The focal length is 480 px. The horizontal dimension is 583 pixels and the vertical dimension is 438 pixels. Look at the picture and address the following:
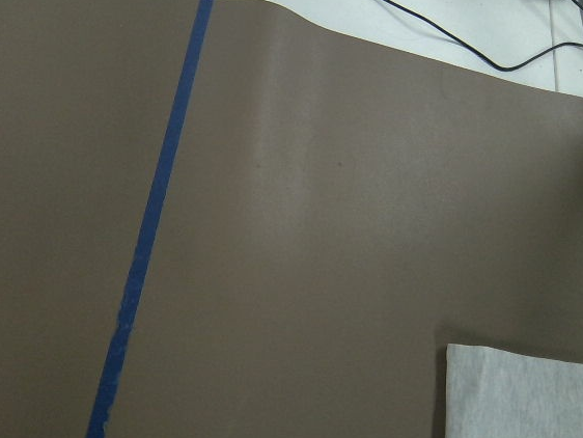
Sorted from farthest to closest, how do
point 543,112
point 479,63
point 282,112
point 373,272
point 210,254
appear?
point 479,63 > point 543,112 > point 282,112 > point 373,272 > point 210,254

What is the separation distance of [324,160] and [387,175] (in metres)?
0.05

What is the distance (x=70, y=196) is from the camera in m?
0.30

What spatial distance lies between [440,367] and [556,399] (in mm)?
87

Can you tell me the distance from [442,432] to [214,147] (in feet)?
0.78

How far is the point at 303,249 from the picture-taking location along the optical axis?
1.069ft

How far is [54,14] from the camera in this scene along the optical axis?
0.34 metres

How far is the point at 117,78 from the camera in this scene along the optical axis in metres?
0.33

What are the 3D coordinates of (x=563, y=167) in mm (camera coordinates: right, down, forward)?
(224, -42, 402)

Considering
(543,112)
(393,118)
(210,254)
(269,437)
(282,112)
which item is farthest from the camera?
(543,112)

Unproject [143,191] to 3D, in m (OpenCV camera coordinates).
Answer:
(-0.096, -0.018, 0.311)

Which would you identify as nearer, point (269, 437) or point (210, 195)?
point (269, 437)

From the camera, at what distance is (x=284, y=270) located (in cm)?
31.8

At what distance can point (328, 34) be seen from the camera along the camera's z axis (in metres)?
0.39

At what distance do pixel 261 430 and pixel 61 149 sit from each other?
21.4cm

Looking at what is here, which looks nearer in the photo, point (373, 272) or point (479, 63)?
point (373, 272)

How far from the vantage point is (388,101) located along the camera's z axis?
0.38 metres

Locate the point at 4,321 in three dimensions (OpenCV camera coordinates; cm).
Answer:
(-16.2, 5.8, 26.8)

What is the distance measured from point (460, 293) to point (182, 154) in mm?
217

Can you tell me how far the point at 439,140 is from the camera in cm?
38.2

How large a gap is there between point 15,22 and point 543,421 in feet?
1.48

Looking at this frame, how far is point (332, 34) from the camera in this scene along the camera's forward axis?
389mm

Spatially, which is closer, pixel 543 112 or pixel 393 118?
pixel 393 118
